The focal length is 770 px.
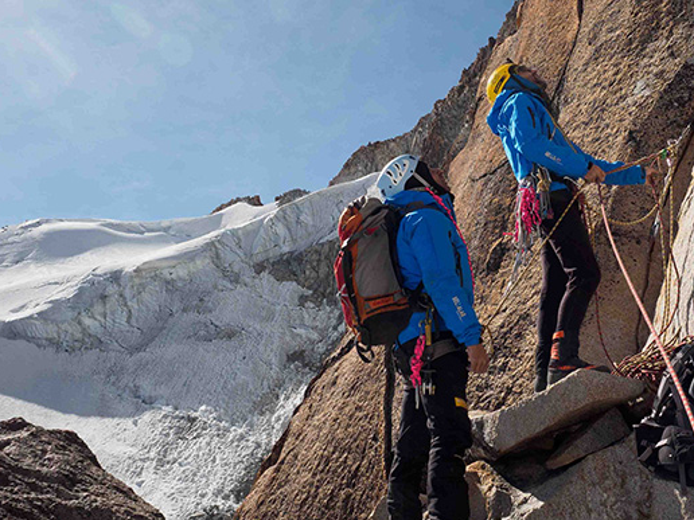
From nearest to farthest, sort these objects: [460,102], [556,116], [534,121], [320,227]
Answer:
[534,121] < [556,116] < [460,102] < [320,227]

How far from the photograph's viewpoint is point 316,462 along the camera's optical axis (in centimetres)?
661

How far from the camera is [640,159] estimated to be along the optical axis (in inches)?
217

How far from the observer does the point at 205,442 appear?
56.1 ft

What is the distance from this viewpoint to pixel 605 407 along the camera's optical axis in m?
4.09

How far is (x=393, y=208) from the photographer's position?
4122mm

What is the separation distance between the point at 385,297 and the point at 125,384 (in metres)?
17.3

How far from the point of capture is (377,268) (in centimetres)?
405

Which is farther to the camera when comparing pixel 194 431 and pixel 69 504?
pixel 194 431

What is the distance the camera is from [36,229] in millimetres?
32956

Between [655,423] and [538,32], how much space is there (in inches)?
227

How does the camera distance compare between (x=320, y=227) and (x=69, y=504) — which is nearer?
(x=69, y=504)

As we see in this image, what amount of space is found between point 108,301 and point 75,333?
1.15 meters

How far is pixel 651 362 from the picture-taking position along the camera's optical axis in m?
4.23

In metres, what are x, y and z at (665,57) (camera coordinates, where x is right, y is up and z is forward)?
(2.64, 1.70, 6.13)

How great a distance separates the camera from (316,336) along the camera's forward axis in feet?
65.7

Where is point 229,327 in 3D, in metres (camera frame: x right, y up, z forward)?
(-3.06, -1.78, 20.90)

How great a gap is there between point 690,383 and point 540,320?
54.5 inches

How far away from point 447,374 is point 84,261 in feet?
88.6

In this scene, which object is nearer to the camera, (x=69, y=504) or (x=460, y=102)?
(x=69, y=504)

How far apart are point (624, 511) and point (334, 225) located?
2048 cm

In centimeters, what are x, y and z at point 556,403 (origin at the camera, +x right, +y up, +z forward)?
(113, -78, 403)

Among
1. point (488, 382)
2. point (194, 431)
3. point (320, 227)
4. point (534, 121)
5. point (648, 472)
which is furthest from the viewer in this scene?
point (320, 227)
